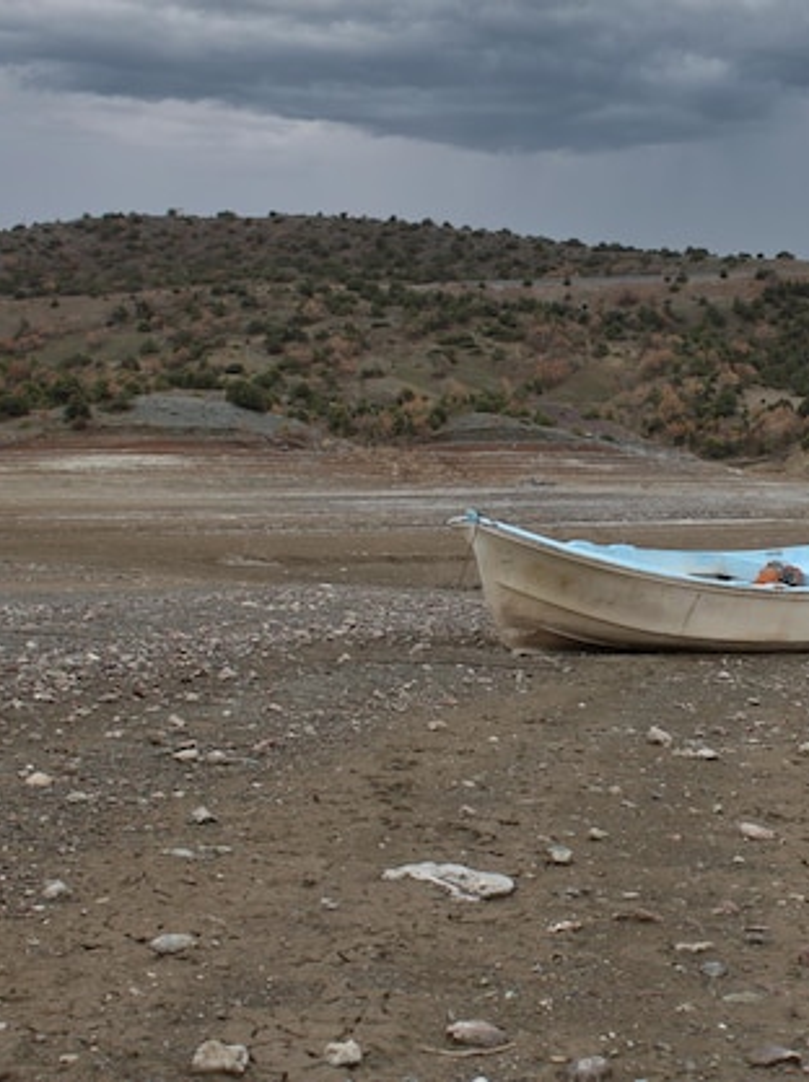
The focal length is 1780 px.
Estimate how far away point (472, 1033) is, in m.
5.76
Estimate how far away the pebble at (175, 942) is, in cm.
641.0
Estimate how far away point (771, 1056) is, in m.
5.71
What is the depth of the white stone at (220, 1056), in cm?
546.1
